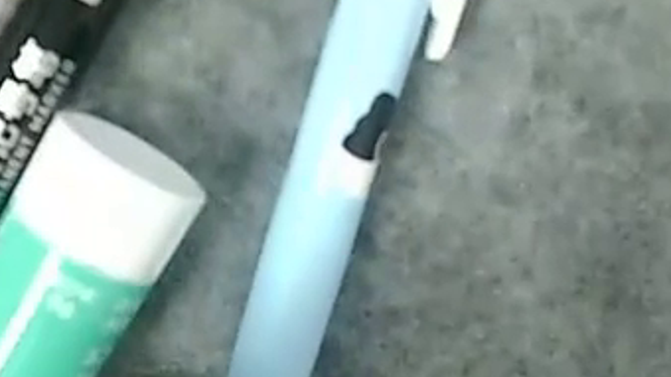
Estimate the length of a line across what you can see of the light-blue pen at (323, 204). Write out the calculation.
True size: about 1.1 cm
Endpoints: (280, 191), (361, 217)
Size in the image = sqrt((361 - 280)^2 + (217 - 191)^2) = 85 px
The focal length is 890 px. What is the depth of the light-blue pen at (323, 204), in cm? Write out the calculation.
Distance from the camera = focal length * true size / size in the image = 890 * 1.1 / 85 = 11.5 cm
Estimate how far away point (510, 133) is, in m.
0.114
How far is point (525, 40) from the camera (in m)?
0.110
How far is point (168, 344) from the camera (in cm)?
12.2
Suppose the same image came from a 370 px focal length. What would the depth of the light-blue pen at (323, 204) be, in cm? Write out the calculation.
Distance from the camera = focal length * true size / size in the image = 370 * 1.1 / 85 = 4.8 cm
